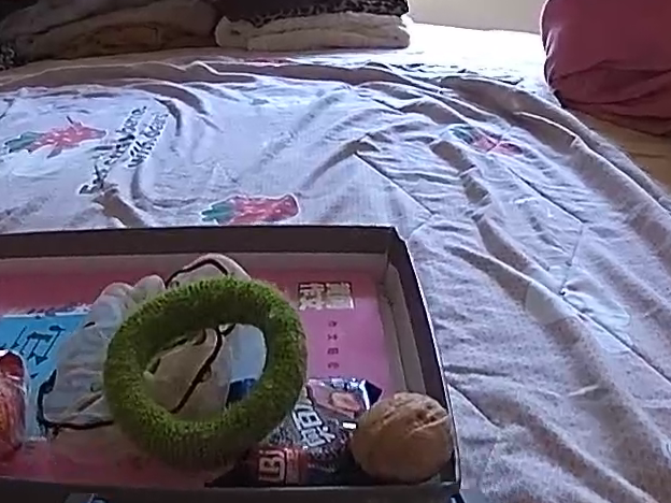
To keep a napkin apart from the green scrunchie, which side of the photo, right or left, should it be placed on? right
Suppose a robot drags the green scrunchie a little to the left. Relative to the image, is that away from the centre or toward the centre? away from the centre
